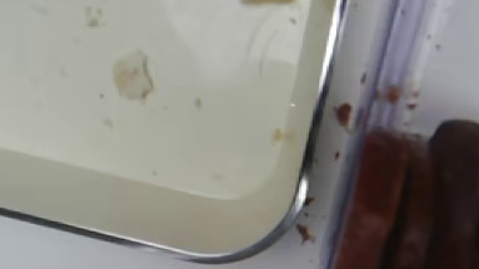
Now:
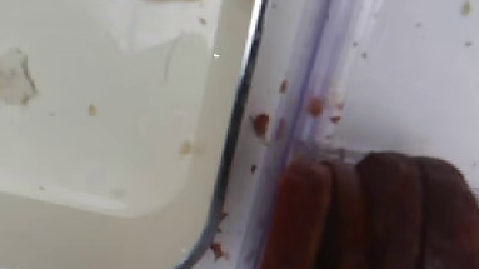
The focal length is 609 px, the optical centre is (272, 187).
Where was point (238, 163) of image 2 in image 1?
[323, 149]
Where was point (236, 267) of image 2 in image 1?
[321, 249]
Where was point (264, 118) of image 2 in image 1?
[347, 107]
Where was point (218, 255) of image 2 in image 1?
[305, 238]
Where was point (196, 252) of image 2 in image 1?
[285, 221]
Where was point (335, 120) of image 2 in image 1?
[412, 107]
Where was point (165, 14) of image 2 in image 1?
[261, 16]
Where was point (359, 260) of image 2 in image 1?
[430, 205]
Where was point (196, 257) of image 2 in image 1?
[285, 226]
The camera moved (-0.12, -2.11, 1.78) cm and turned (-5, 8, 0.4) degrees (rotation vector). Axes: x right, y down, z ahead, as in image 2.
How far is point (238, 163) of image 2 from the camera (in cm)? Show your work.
Match in image 1: (323, 149)
Lens distortion: small
Without the rotation = (323, 149) rotated by (5, -8, -0.4) degrees = (237, 95)
Parallax in y = 95 − 163 = -68 px
Pixels from centre = 95 − 187 = -92 px
Depth = (focal length × move down − pixels from centre × move ahead) ÷ parallax = (609 × (-2.11) − (-92) × 1.78) ÷ (-68) = (-1284.99 − (-163.76)) ÷ (-68) = -1121.23 ÷ (-68) = 16.5 cm
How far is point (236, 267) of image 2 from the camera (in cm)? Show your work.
Match in image 1: (321, 249)
Lens distortion: small
Without the rotation = (321, 249) rotated by (5, -8, -0.4) degrees = (236, 195)
Parallax in y = 195 − 267 = -72 px
Pixels from centre = 195 − 187 = 8 px
Depth = (focal length × move down − pixels from centre × move ahead) ÷ parallax = (609 × (-2.11) − 8 × 1.78) ÷ (-72) = (-1284.99 − 14.24) ÷ (-72) = -1299.23 ÷ (-72) = 18.0 cm
